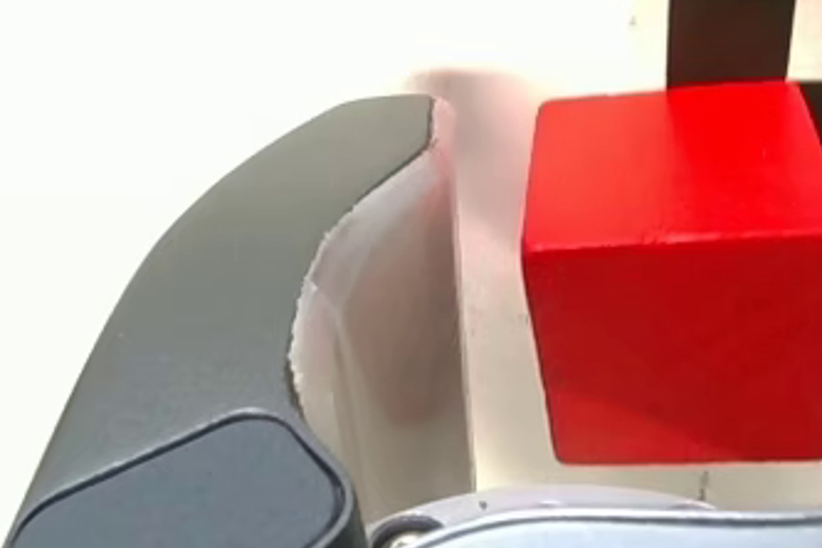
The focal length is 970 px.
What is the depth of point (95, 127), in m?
0.170
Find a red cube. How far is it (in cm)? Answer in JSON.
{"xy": [682, 243], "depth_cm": 11.8}
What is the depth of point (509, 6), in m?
0.147
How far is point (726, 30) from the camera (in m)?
0.144
